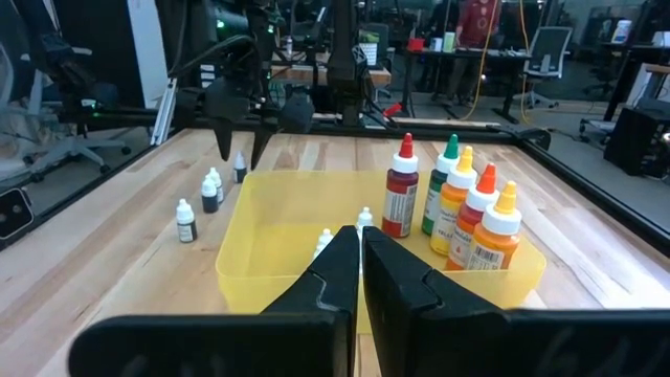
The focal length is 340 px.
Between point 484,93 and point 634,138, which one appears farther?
point 484,93

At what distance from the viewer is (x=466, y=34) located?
3894mm

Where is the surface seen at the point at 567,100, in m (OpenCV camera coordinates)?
(3.298, -1.212, 4.723)

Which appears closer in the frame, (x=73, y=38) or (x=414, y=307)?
(x=414, y=307)

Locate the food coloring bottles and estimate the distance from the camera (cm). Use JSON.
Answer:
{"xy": [450, 211], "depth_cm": 34.7}

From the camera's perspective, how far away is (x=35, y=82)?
215.8cm

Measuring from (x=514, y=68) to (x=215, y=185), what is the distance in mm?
4841

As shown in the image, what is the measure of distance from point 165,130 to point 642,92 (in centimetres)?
438.5

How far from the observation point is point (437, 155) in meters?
0.663

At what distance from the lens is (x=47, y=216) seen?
407mm

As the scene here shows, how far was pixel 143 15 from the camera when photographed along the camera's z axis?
2.781 meters

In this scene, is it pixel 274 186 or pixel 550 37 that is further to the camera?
pixel 550 37

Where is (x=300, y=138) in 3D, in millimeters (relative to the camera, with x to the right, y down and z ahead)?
(-67, -102, 727)

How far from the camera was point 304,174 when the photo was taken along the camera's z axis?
0.393m

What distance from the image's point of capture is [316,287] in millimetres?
67

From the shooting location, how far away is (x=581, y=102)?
4669 mm

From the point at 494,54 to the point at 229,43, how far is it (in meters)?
4.370

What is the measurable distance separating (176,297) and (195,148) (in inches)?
15.76
